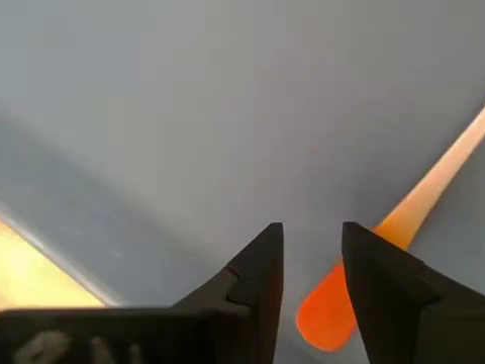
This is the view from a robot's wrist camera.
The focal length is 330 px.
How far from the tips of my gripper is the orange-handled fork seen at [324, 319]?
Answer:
0.030 meters
